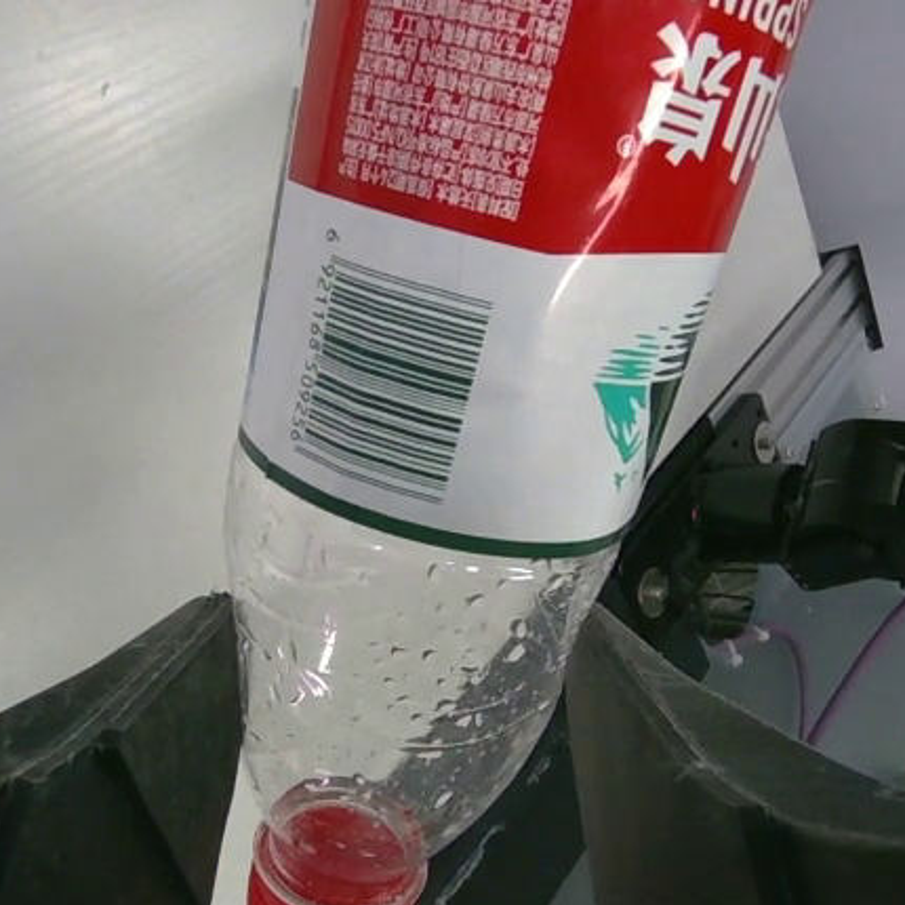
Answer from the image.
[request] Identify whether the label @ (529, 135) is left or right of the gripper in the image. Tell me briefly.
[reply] Right, as far as I can tell.
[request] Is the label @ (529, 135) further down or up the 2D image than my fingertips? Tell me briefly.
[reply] In the 2D image, the label @ (529, 135) appears further up.
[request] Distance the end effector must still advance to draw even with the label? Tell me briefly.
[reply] About 1.1 centimeters along the axis.
